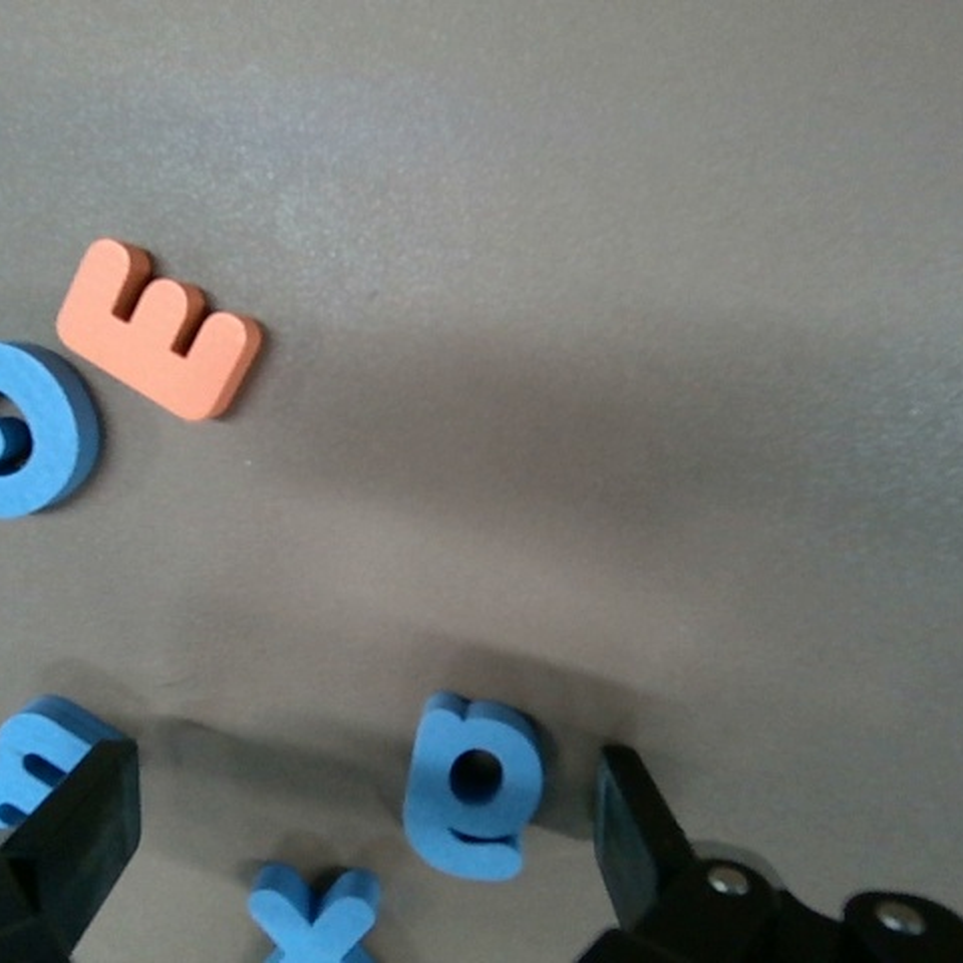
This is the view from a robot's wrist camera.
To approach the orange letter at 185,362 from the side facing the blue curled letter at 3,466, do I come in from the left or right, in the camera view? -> left
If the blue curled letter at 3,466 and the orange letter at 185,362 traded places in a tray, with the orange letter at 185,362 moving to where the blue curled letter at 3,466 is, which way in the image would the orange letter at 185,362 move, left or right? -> left
